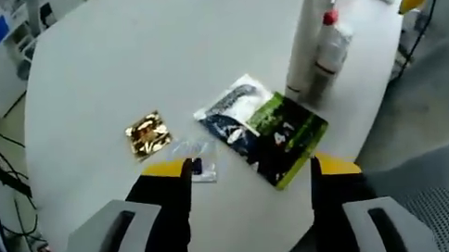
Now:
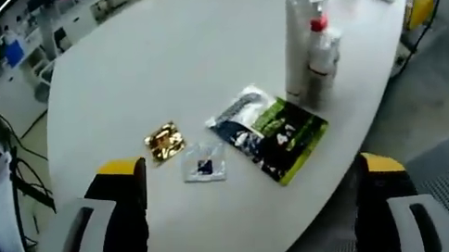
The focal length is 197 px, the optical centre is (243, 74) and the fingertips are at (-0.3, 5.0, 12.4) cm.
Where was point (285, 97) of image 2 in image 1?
[283, 92]
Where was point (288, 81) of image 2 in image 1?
[291, 75]
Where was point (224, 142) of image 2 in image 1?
[214, 138]
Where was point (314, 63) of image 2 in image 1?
[323, 59]
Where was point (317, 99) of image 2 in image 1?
[318, 97]
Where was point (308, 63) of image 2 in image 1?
[316, 59]
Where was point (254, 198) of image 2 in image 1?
[248, 203]
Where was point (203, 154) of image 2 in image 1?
[191, 151]
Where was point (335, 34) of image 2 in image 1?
[347, 31]
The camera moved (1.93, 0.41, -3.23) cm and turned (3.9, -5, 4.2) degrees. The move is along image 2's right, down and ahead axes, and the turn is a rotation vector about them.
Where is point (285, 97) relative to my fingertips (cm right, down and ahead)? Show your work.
In image 1: (283, 92)
Lens distortion: small
With the camera's turn undone = (283, 92) rotated by (-3.9, 5, -4.2) degrees = (303, 102)
Parallax in x = 303 - 285 = 18 px
Pixels from centre = 303 - 243 = 60 px
Depth = (focal length * move right - pixels from centre * move ahead) / parallax = (197 * 1.93 - 60 * (-3.23)) / 18 = (380.21 - (-193.8)) / 18 = 574.01 / 18 = 31.9 cm
Right of the camera = (x - centre x) * depth / focal length = (285 - 243) * 31.9 / 197 = 6.8 cm
Down from the camera = (y - centre y) * depth / focal length = (97 - 74) * 31.9 / 197 = 3.7 cm
From the fingertips = (right, down, depth) - fingertips = (6.8, 3.7, 31.9) - (-0.3, 5.0, 12.4) = (7.1, -1.3, 19.5) cm
Is that point where the fingertips would close? no
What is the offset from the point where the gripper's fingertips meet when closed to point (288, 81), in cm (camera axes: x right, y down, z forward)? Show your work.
In image 1: (291, 75)
Lens distortion: small
With the camera's turn undone = (291, 75) rotated by (-3.9, 5, -4.2) degrees = (310, 84)
Parallax in x = 310 - 288 = 22 px
Pixels from centre = 310 - 243 = 67 px
Depth = (focal length * move right - pixels from centre * move ahead) / parallax = (197 * 1.93 - 67 * (-3.23)) / 22 = (380.21 - (-216.41)) / 22 = 596.62 / 22 = 27.1 cm
Right of the camera = (x - centre x) * depth / focal length = (288 - 243) * 27.1 / 197 = 6.2 cm
Down from the camera = (y - centre y) * depth / focal length = (81 - 74) * 27.1 / 197 = 1.0 cm
From the fingertips = (right, down, depth) - fingertips = (6.2, 1.0, 27.1) - (-0.3, 5.0, 12.4) = (6.5, -4.0, 14.7) cm
Is that point where the fingertips would close? no
